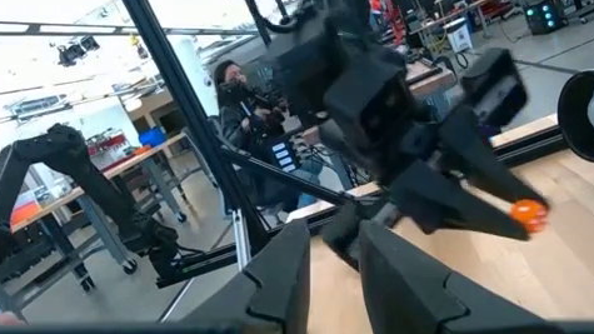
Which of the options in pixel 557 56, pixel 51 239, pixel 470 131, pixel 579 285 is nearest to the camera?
pixel 470 131

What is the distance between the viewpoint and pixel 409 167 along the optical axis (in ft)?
0.895

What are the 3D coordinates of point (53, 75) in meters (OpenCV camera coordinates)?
(-2.847, -1.066, 4.746)

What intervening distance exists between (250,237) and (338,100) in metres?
0.595

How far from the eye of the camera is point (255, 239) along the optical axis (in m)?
0.830

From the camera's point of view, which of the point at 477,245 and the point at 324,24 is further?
the point at 477,245

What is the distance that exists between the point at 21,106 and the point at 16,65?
45.8cm

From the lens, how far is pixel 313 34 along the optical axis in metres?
0.312

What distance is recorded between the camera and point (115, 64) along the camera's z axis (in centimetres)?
516.0

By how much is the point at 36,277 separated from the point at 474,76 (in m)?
4.080

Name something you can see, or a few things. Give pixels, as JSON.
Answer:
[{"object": "small die", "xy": [524, 210]}]

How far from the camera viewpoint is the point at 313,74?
31.7 cm

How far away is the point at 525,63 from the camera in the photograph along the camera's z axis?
4596 mm

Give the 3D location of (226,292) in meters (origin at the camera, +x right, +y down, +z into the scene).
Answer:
(-0.011, 0.020, 0.066)

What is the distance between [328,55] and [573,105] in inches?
14.19

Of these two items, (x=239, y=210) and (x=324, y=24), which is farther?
(x=239, y=210)

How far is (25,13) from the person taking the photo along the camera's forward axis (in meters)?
4.315

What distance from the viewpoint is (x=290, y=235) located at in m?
0.091
